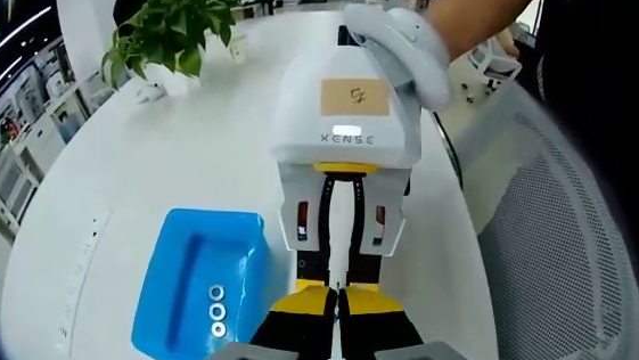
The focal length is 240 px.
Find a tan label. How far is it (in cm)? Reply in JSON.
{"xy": [344, 97], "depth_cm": 8.7}
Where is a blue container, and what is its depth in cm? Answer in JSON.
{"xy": [207, 248], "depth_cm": 25.2}
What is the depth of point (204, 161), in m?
0.359
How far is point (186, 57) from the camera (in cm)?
42.6
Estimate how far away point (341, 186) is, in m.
0.320
